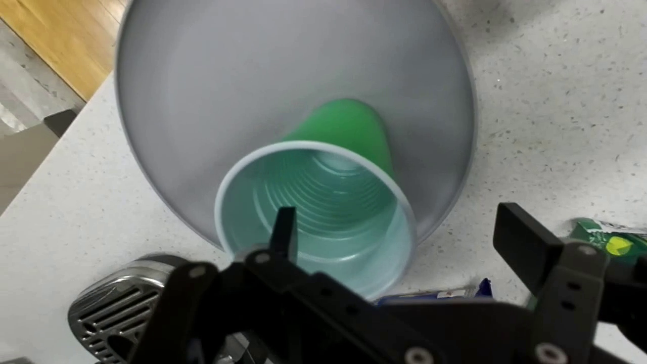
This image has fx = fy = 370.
The image puts the gray plate at 217,85 at a depth of 26.0cm.
In this image, the depth of the surface at 14,266 is roughly 41.7cm.
From the surface at 133,187 to the gray plate at 217,85 it is 13.0cm.
Measured in 3D, the distance from the surface at 426,215 to the surface at 4,184 is 119.0cm.
From the viewpoint of this photo, the surface at 133,187 is 32.0cm away.
Going straight from the surface at 455,169 to the surface at 195,69 covers 19.1cm.
The image puts the surface at 195,69 at a depth of 25.6cm.
The depth gap between the surface at 455,169 and the farther surface at 4,184 is 74.8cm.
